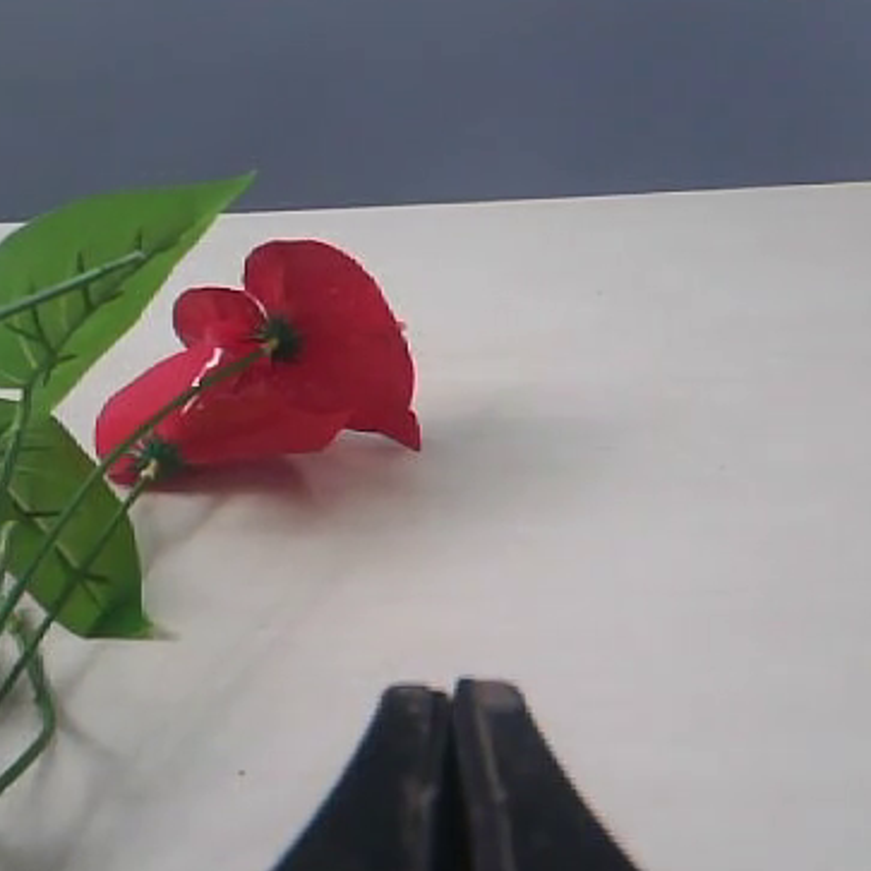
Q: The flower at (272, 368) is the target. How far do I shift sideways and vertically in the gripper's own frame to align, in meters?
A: 0.061 metres left; 0.045 metres down
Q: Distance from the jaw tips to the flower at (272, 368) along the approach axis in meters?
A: approx. 0.299 metres
